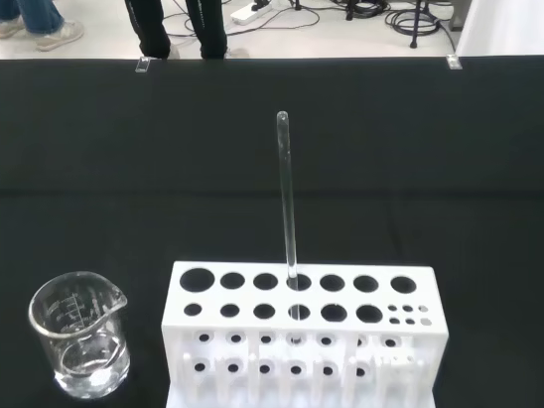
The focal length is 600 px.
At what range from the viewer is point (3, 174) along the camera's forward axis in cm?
77.1

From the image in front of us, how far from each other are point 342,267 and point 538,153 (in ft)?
1.36

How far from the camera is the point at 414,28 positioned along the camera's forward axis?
2583mm

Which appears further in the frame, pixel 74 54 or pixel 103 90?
pixel 74 54

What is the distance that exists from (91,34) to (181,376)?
2477 mm

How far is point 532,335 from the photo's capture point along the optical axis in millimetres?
586

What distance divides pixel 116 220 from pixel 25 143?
0.22 meters

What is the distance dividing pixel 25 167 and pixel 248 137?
29.4cm

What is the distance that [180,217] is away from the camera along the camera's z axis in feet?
2.33

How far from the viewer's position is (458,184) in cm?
75.7

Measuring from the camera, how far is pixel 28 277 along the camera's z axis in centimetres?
63.8

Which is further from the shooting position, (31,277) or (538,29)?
(538,29)

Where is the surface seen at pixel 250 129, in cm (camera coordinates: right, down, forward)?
(-3.0, -10.4, 84.8)

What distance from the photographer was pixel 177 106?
2.928ft

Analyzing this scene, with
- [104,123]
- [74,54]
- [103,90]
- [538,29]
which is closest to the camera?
[104,123]

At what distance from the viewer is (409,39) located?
2.69 metres

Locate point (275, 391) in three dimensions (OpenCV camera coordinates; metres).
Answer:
(0.003, 0.162, 0.522)

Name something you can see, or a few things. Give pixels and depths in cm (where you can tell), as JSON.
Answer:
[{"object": "small glass beaker", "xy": [79, 336]}, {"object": "glass rod", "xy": [285, 199]}, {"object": "white rack", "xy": [299, 341], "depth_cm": 49.4}]
